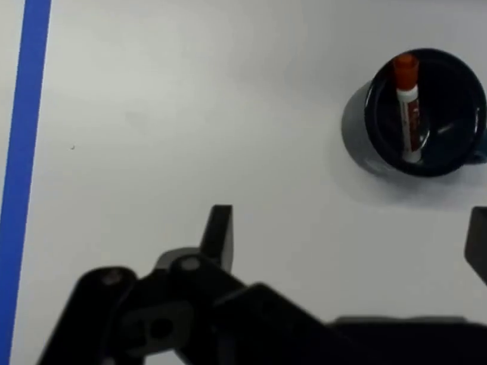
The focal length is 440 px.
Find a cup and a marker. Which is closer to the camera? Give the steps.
Cup: at (457, 137), depth: about 38.3 cm
Marker: at (404, 61), depth: about 33.4 cm
Depths: 33.4 < 38.3
Closer to the camera: marker
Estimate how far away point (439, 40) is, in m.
0.450
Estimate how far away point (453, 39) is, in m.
0.451
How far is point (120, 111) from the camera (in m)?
0.419
